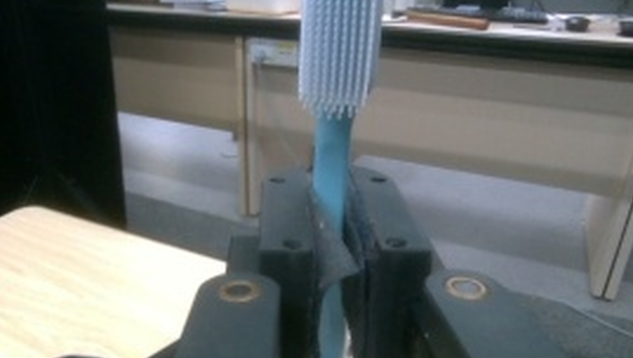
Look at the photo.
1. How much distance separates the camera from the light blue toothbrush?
0.08 m.
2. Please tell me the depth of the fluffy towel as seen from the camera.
Not visible.
